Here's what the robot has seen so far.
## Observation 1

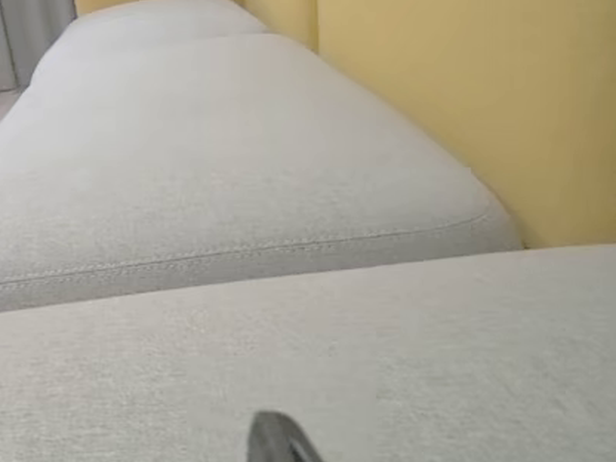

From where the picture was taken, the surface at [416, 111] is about 96.8 cm away.
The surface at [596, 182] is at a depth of 62.8 cm.
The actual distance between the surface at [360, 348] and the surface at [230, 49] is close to 106.7 cm.
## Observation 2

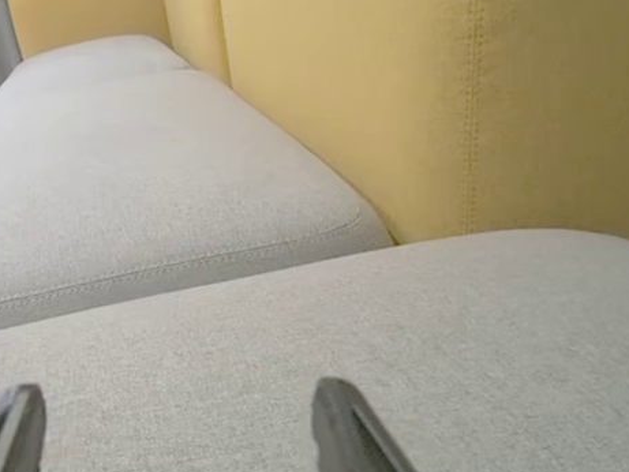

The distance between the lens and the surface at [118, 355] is 35.5 cm.
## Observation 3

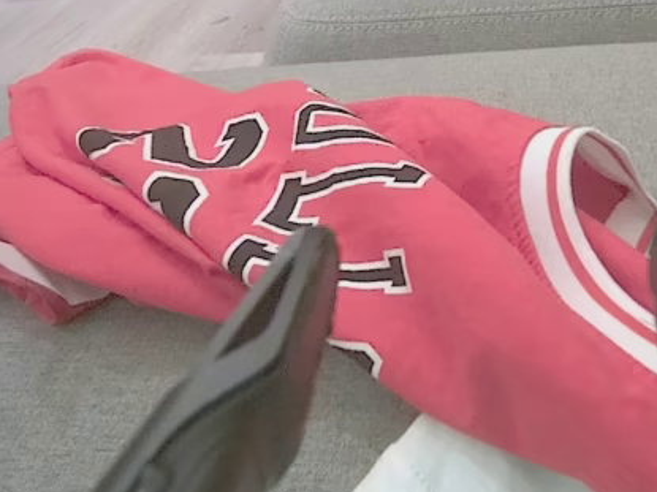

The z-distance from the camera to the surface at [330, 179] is 24.6 cm.
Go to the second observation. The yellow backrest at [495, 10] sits 56.9 cm from the camera.
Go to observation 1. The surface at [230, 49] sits 134.3 cm from the camera.
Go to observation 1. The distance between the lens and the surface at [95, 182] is 67.9 cm.
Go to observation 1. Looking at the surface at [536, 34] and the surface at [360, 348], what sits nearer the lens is the surface at [360, 348].
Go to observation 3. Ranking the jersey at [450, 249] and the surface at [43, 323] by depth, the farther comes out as the surface at [43, 323].
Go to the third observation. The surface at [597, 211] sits 24.1 cm from the camera.
